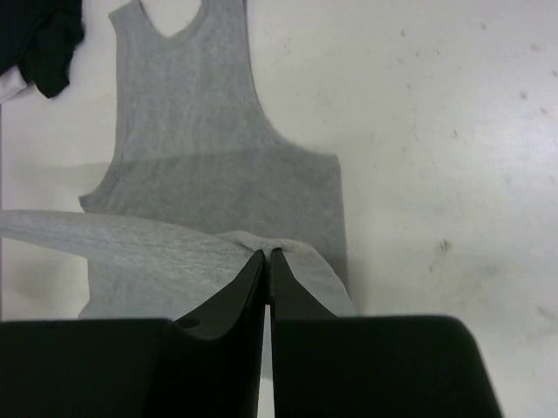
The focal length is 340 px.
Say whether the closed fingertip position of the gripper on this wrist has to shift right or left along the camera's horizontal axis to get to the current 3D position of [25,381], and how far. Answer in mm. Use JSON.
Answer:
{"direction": "left", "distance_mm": 18}

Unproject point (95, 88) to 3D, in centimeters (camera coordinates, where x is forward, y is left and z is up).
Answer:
(45.7, 24.9, 16.7)

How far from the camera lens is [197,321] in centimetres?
7.5

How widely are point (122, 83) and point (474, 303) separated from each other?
1.460ft

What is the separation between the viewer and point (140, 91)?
408 millimetres

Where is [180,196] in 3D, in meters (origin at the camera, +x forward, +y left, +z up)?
(0.375, 0.110, 0.017)

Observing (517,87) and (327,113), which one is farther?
(327,113)

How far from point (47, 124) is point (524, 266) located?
624 mm

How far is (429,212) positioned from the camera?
9.68 inches

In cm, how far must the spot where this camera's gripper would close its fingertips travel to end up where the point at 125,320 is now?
11.6

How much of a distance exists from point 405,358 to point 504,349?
248mm

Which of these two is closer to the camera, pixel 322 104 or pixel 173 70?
pixel 322 104

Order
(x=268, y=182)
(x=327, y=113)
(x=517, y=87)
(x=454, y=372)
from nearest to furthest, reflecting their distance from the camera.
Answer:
(x=454, y=372) → (x=517, y=87) → (x=327, y=113) → (x=268, y=182)

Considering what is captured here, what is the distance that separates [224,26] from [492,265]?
31.8 cm

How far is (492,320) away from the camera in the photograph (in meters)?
0.226

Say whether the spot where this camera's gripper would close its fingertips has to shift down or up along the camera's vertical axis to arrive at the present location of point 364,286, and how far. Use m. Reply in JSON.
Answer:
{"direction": "down", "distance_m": 0.039}

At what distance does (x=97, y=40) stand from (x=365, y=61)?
381 mm

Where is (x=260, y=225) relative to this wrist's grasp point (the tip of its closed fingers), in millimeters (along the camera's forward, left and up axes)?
(172, 14, 7)

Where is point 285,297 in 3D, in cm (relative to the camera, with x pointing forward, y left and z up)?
(9.2, -0.1, -2.3)

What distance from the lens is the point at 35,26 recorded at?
0.468 metres

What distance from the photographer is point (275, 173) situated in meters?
0.312

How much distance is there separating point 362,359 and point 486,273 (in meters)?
0.238

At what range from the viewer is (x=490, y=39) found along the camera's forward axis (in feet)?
0.739

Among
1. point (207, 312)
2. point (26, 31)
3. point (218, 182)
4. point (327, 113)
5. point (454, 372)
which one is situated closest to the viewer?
point (454, 372)

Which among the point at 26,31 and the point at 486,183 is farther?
the point at 26,31

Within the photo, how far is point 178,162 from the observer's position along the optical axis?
1.233 ft

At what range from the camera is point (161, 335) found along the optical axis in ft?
0.108
